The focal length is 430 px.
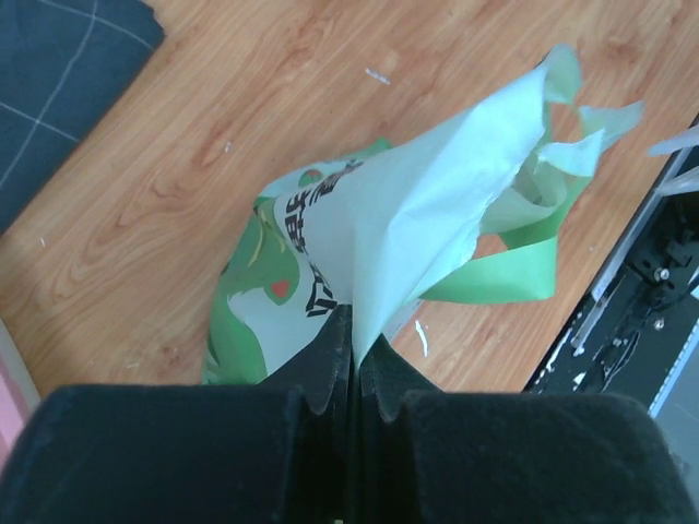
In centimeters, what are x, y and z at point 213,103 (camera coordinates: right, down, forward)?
(-12.5, -14.3, 37.1)

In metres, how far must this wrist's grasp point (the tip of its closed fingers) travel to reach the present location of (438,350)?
0.260

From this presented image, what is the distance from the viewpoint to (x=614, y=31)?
46.3cm

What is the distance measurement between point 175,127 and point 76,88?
0.244 feet

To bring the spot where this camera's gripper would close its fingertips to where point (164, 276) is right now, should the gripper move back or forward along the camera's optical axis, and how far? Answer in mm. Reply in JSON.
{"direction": "forward", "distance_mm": 202}

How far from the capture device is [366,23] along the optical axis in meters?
0.407

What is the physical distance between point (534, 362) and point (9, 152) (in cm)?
47.7

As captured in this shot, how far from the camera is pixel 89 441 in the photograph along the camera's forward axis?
32 mm

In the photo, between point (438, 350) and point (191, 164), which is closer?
point (191, 164)

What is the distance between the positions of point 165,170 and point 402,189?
1.012ft

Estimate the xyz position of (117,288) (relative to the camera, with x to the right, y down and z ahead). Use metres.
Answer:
(-0.193, 0.018, 0.343)

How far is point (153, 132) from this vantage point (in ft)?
1.179

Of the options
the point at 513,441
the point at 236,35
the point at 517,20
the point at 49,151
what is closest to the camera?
the point at 513,441

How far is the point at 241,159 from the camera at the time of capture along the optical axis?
37.2cm

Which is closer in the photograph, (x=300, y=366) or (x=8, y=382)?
(x=300, y=366)

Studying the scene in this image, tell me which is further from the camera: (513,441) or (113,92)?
(113,92)

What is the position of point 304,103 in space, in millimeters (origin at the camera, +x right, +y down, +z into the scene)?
(-47, -148, 387)

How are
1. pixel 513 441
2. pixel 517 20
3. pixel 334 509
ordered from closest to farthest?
pixel 513 441, pixel 334 509, pixel 517 20

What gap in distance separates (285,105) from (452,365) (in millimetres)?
281

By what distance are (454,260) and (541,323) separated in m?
0.341

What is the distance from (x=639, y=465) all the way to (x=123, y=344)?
37.6cm

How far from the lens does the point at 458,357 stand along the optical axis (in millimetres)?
394

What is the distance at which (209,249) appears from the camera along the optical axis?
36.0 centimetres

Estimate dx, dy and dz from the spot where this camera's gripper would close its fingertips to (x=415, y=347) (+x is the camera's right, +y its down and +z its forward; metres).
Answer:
(0.054, 0.056, 0.238)

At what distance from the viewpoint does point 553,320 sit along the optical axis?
1.366 feet

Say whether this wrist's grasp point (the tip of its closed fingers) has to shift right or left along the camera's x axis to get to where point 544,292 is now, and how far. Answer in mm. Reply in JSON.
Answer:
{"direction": "right", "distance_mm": 63}

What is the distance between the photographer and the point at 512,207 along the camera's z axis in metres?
0.135
